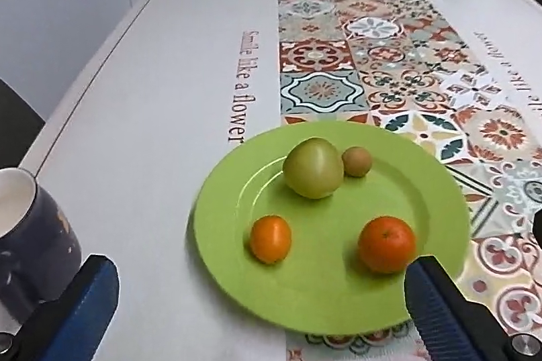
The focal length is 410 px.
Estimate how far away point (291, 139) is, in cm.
39.0
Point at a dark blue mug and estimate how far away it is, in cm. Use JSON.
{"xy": [21, 246], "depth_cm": 23.9}
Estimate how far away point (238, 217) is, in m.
0.330
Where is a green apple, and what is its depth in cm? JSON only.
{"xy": [312, 164], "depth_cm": 32.3}
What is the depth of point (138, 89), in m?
0.518
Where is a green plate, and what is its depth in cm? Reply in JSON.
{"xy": [320, 288], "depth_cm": 27.7}
